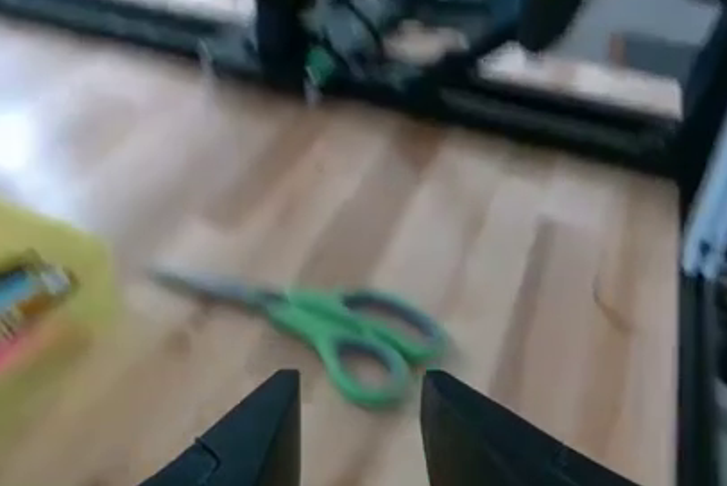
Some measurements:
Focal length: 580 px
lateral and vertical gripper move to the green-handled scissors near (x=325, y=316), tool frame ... left 0.6 centimeters, down 7.1 centimeters
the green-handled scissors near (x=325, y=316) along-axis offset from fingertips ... 22.5 centimeters
